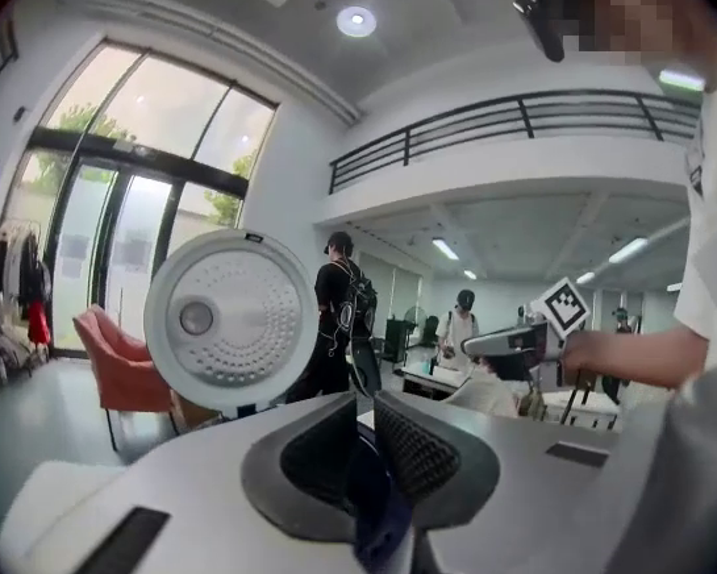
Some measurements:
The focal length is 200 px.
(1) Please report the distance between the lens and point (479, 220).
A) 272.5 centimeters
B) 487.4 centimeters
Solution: A) 272.5 centimeters
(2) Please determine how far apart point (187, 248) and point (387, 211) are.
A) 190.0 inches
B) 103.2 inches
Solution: B) 103.2 inches
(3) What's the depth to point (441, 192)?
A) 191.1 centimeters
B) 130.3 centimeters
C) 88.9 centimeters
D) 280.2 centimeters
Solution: A) 191.1 centimeters
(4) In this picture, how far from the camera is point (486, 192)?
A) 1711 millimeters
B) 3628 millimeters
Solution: A) 1711 millimeters
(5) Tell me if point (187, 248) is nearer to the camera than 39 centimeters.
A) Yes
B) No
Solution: A) Yes
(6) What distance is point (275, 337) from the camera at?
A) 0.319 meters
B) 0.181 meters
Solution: A) 0.319 meters
